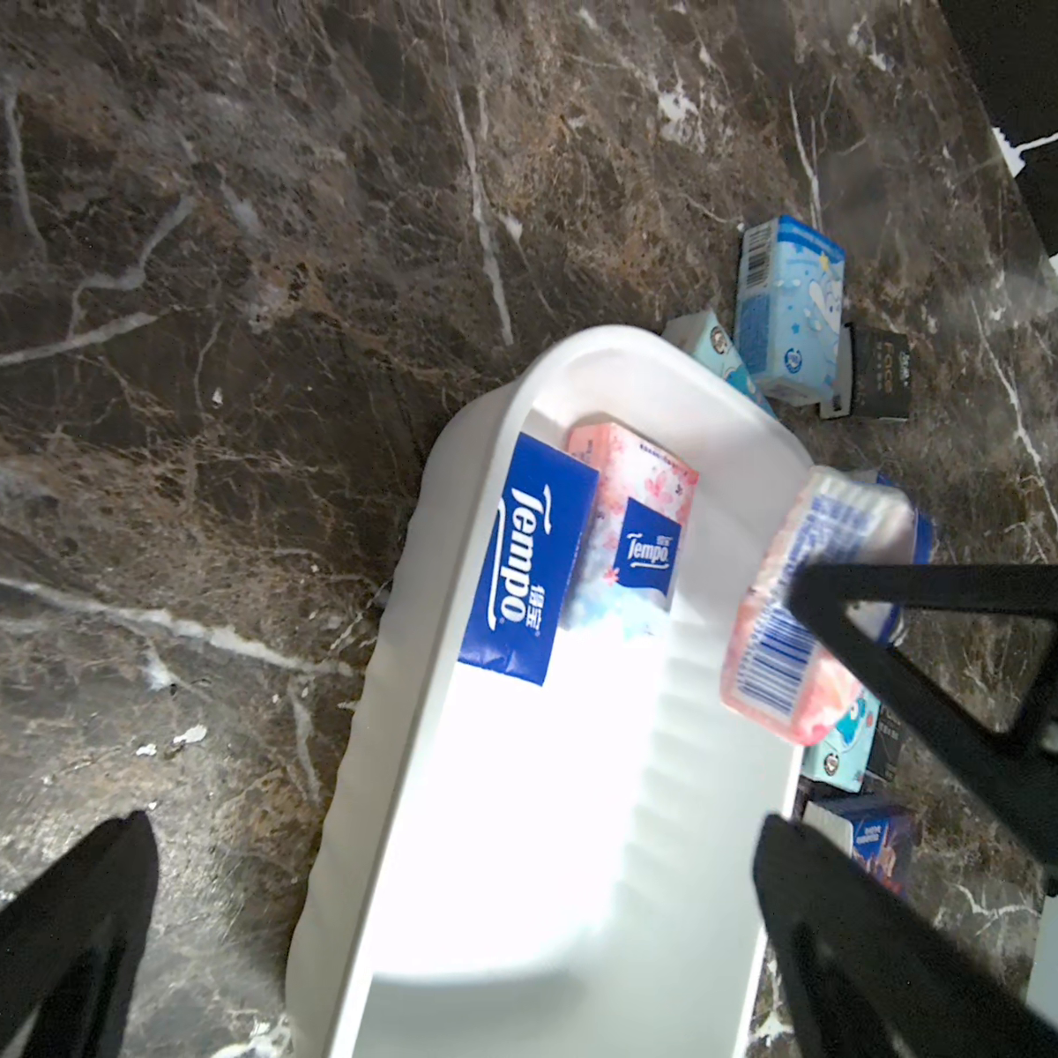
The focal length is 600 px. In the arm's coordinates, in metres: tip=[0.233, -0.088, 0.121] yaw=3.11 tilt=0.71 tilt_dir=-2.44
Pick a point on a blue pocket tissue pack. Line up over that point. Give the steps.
Blue pocket tissue pack: at (521, 566)
Going straight down, the gripper lands at: (285, 680)
Error right in the picture ≈ 0.064 m
Error up in the picture ≈ 0.033 m
Picture right, in the arm's axes = (cos(yaw), sin(yaw)) = (cos(3.11), sin(3.11)) = (-1.000, 0.032)
Picture up, in the arm's axes = (-sin(yaw), cos(yaw)) = (-0.032, -1.000)
Move = error right × picture right + error up × picture up = 0.064 × (-1.000, 0.032) + 0.033 × (-0.032, -1.000) = (-0.065, -0.031) m
Target = tip + move = (0.233, -0.088) + (-0.065, -0.031) = (0.168, -0.119) m
Length of the move = √((-0.065)² + (-0.031)²) = 0.072 m
Lined up already (within 0.02 m)? 0.072 ≥ 0.02, so no
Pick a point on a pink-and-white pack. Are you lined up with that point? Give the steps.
Pink-and-white pack: at (772, 664)
Going straight down, the gripper lands at: (285, 680)
Error right in the picture ≈ 0.116 m
Error up in the picture ≈ 0.009 m
Picture right, in the arm's axes = (cos(yaw), sin(yaw)) = (cos(3.11), sin(3.11)) = (-1.000, 0.032)
Picture up, in the arm's axes = (-sin(yaw), cos(yaw)) = (-0.032, -1.000)
Move = error right × picture right + error up × picture up = 0.116 × (-1.000, 0.032) + 0.009 × (-0.032, -1.000) = (-0.116, -0.005) m
Target = tip + move = (0.233, -0.088) + (-0.116, -0.005) = (0.117, -0.093) m
Length of the move = √((-0.116)² + (-0.005)²) = 0.116 m
Lined up (within 0.02 m)? 0.116 ≥ 0.02, so no
